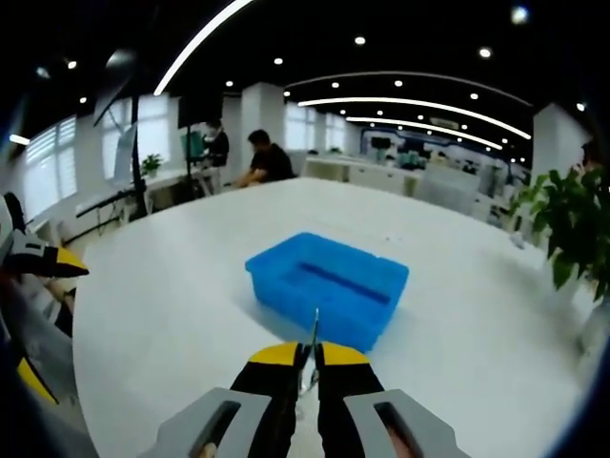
point 209,174/point 429,395 farther from lens = point 209,174
point 245,218 depth (inches) = 20.6
sensor-to-point 423,337 distance (inches) = 7.8
point 150,161 depth (inches) = 81.1
point 170,343 camera distance (inches) = 6.7
point 163,270 distance from viewpoint (inches) = 11.6
distance from point 423,337 to point 209,174 (inches) = 92.4
